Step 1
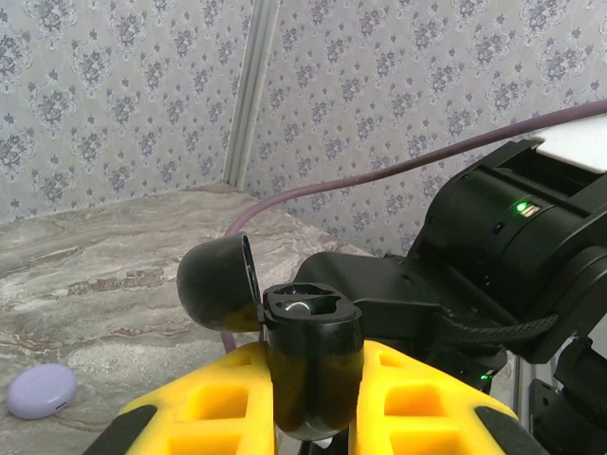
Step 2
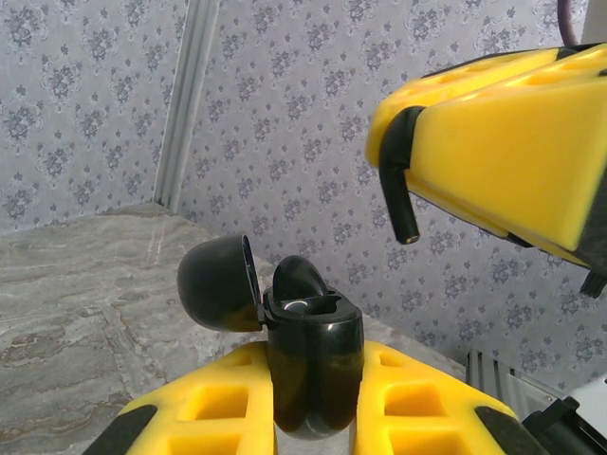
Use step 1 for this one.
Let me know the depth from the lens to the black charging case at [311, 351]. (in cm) Relative to the camera, the black charging case at [311, 351] sits at a depth of 6.9 cm.
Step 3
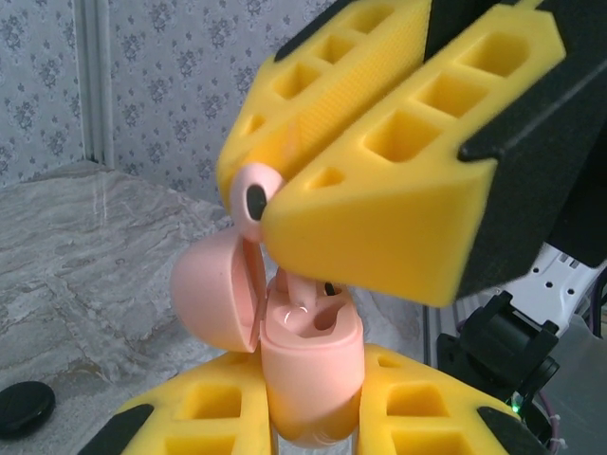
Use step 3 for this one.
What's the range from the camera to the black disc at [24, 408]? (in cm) Measured from the camera, the black disc at [24, 408] is 31.5 cm away.
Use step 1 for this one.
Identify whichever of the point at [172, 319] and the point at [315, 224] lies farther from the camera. Between the point at [315, 224] and the point at [172, 319], the one that lies farther from the camera is the point at [315, 224].
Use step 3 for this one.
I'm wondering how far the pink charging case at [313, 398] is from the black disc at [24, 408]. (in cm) The real-world distance between the black disc at [24, 408] and the pink charging case at [313, 398] is approximately 37.1 cm.
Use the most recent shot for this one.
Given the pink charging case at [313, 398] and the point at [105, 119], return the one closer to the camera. Of the pink charging case at [313, 398] and the point at [105, 119], the shallower in depth is the pink charging case at [313, 398].
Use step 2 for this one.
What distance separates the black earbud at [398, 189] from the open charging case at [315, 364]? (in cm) Straight-line distance, the black earbud at [398, 189] to the open charging case at [315, 364]: 4.4 cm.
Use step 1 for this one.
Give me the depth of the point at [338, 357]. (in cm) Along the camera's viewing axis, the point at [338, 357] is 7.0 cm out.
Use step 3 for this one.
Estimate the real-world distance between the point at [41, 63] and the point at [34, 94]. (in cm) The 3D distance between the point at [41, 63] and the point at [34, 94] comes to 5.3 cm.
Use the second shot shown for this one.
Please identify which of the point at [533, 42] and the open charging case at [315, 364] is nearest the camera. Comparing how far the point at [533, 42] and the open charging case at [315, 364] are from the camera, the nearer is the open charging case at [315, 364].
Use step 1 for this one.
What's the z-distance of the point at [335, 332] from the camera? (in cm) The depth of the point at [335, 332] is 6.9 cm.
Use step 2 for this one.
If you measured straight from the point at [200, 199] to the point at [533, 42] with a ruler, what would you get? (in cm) Taking depth into account, the point at [200, 199] and the point at [533, 42] are 69.3 cm apart.
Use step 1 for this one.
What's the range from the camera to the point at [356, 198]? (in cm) The distance between the camera and the point at [356, 198] comes out to 83.2 cm.
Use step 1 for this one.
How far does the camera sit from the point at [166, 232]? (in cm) The distance from the camera to the point at [166, 232] is 63.3 cm.
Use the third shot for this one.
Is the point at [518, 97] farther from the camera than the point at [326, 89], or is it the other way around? Of the point at [518, 97] and the point at [326, 89], the more remote from the camera is the point at [326, 89].
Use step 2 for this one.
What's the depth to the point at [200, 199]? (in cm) The depth of the point at [200, 199] is 85.5 cm.
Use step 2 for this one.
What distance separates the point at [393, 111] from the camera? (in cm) The distance between the lens and the point at [393, 111] is 9.0 cm.
